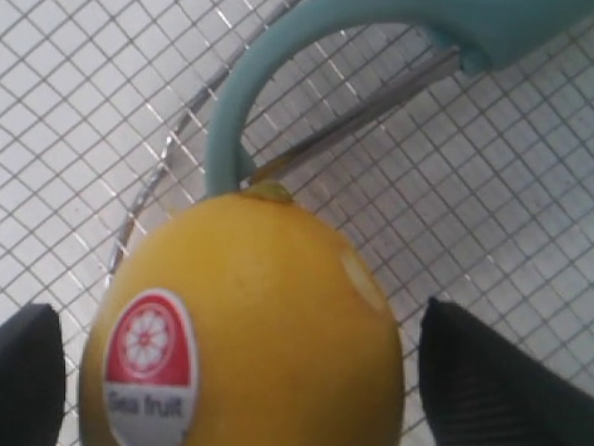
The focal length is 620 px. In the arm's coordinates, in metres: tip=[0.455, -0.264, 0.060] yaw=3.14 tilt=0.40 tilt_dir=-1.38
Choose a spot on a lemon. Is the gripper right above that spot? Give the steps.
Lemon: pixel (243, 348)
Where the gripper would land: (242, 346)
Offset right in the image ≈ 0.002 m
Offset up in the image ≈ 0.007 m
Image right, in the arm's axes = (cos(yaw), sin(yaw)) = (cos(3.14), sin(3.14)) = (-1.000, 0.002)
Image up, in the arm's axes = (-sin(yaw), cos(yaw)) = (-0.002, -1.000)
Move = offset right × image right + offset up × image up = 0.002 × (-1.000, 0.002) + 0.007 × (-0.002, -1.000) = (-0.002, -0.007) m
Goal = tip + move = (0.455, -0.264) + (-0.002, -0.007) = (0.453, -0.271) m
Distance to move = √((-0.002)² + (-0.007)²) = 0.007 m
Lined up (within 0.02 m)? 0.007 < 0.02, so yes
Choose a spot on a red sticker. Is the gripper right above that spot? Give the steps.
Red sticker: pixel (150, 367)
Where the gripper would land: (242, 346)
Offset right in the image ≈ -0.012 m
Offset up in the image ≈ 0.004 m
Image right, in the arm's axes = (cos(yaw), sin(yaw)) = (cos(3.14), sin(3.14)) = (-1.000, 0.002)
Image up, in the arm's axes = (-sin(yaw), cos(yaw)) = (-0.002, -1.000)
Move = offset right × image right + offset up × image up = -0.012 × (-1.000, 0.002) + 0.004 × (-0.002, -1.000) = (0.012, -0.004) m
Goal = tip + move = (0.455, -0.264) + (0.012, -0.004) = (0.467, -0.268) m
Distance to move = √(0.012² + (-0.004)²) = 0.013 m
Lined up (within 0.02 m)? 0.013 < 0.02, so yes
